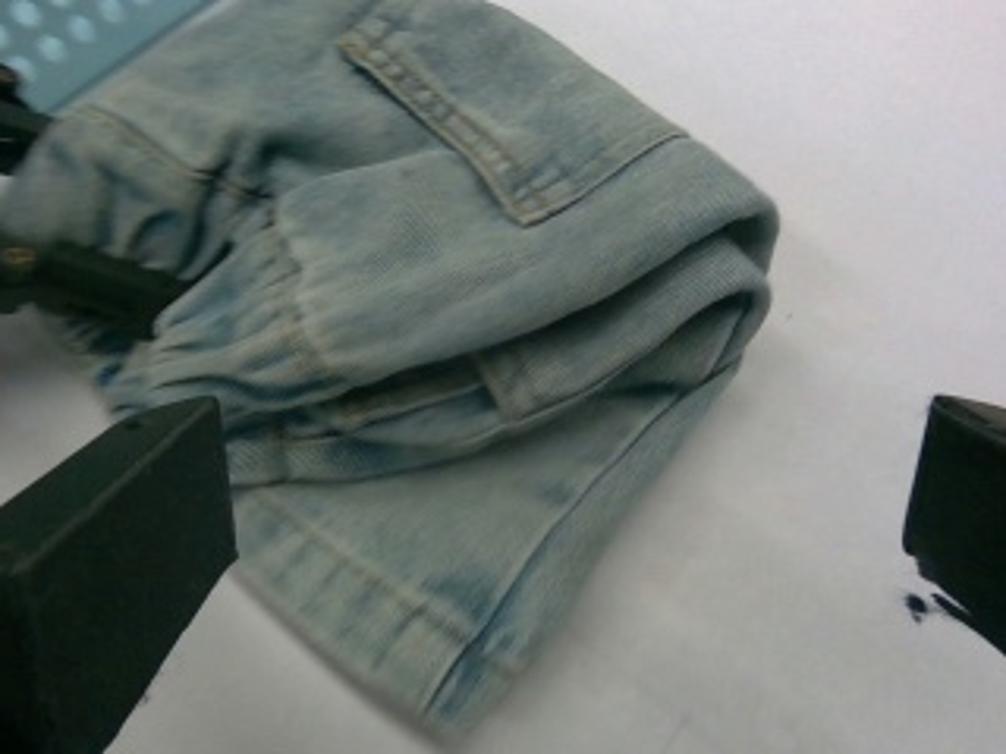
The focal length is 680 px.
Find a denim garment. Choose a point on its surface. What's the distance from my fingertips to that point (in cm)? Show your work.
Where the fingertips would meet: pixel (555, 428), depth: about 11.2 cm
Denim garment: pixel (473, 249), depth: about 16.3 cm
Forward = object depth - fingertip depth = 16.3 - 11.2 = 5.1 cm
Right of the fingertips: about -1.5 cm
Down from the fingertips: about -3.9 cm
Straight-line distance = sqrt(forward^2 + right^2 + down^2) = sqrt(5.1^2 + (-1.5)^2 + (-3.9)^2) = 6.6 cm
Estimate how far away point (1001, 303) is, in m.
0.20
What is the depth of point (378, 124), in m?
0.19
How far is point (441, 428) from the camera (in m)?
0.17
